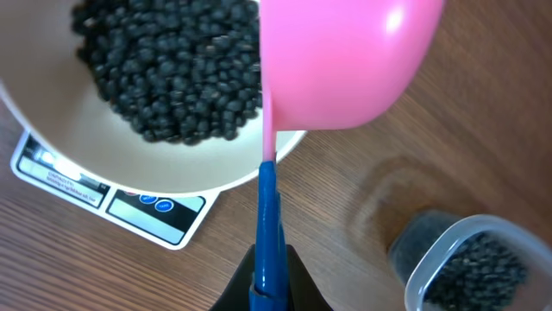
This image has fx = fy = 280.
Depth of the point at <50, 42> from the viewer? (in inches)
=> about 6 inches
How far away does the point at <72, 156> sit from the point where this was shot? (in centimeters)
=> about 14 centimeters
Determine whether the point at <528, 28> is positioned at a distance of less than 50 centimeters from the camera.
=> yep
